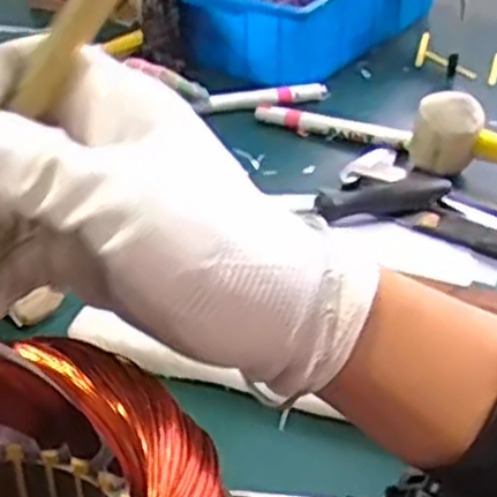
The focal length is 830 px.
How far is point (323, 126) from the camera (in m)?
0.71
